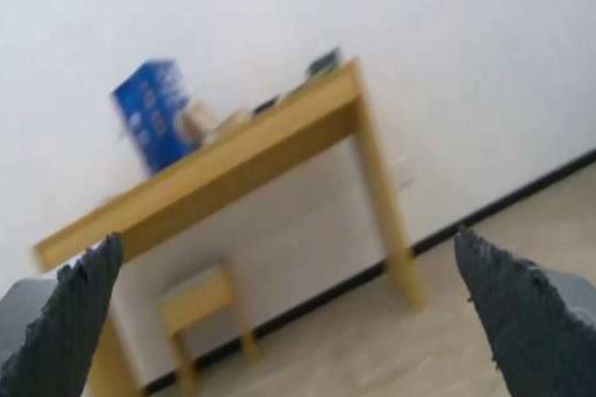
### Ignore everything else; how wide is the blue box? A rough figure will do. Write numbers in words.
Twenty-five centimetres

